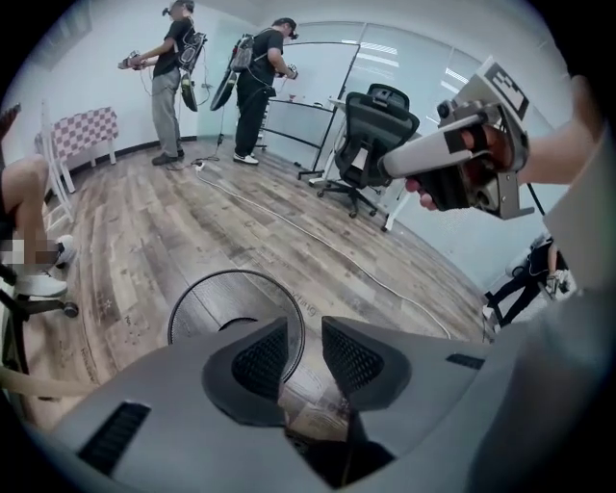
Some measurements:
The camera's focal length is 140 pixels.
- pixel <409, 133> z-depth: 0.64 m
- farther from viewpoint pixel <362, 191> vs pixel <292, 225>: Pixel <362, 191>
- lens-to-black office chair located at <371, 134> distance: 0.83 m
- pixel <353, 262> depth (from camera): 0.83 m
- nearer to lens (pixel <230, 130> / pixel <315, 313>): Pixel <315, 313>
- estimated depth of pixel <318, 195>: 1.38 m
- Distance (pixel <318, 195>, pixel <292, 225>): 0.64 m
